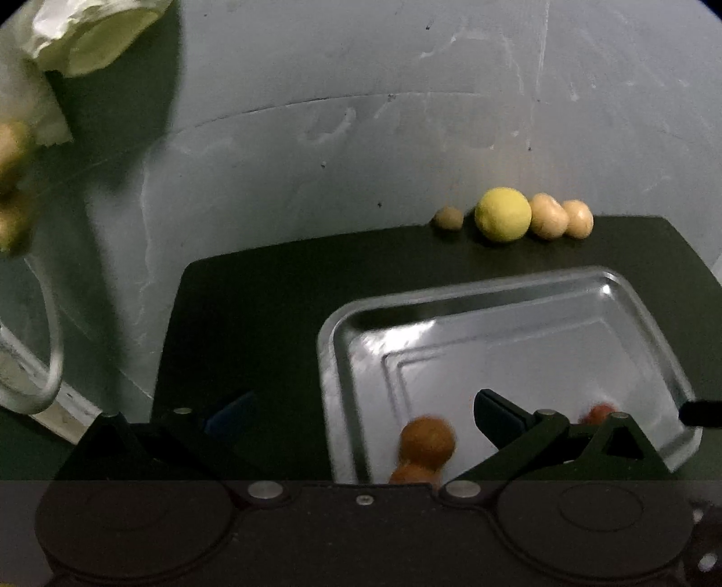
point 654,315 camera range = 256 millimeters
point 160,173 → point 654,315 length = 494 millimeters
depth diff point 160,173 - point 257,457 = 46 millimeters
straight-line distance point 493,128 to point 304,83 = 172 millimeters
